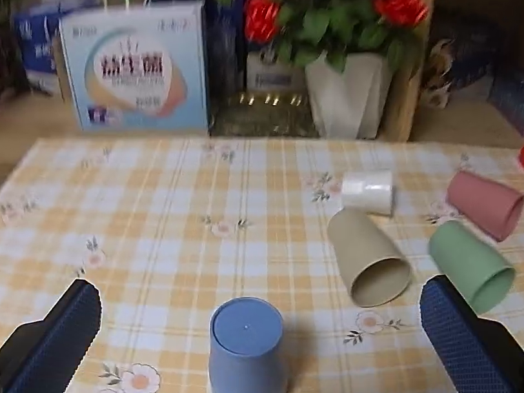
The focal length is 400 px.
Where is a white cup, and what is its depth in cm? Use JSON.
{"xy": [367, 190], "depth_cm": 49.6}
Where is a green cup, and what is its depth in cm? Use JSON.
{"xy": [470, 266], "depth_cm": 36.9}
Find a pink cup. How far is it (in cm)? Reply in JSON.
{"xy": [486, 202], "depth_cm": 46.6}
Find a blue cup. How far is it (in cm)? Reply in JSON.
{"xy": [246, 355], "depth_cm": 25.1}
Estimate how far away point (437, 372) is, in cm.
32.7
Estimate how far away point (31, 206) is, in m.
0.526
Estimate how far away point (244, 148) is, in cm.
66.4
